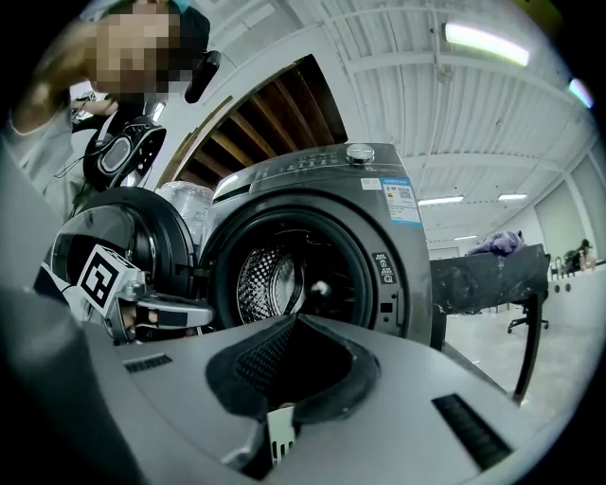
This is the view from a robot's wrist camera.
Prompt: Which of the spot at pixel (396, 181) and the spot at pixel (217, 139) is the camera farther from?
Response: spot at pixel (217, 139)

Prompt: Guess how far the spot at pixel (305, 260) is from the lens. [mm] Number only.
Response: 735

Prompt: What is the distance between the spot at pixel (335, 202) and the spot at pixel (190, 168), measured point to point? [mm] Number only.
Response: 1796

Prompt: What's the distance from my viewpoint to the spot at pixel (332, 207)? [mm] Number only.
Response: 275

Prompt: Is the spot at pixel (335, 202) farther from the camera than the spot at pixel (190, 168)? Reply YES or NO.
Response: NO

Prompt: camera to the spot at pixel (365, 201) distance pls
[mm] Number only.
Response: 248

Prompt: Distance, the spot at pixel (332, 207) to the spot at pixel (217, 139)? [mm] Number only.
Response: 1578

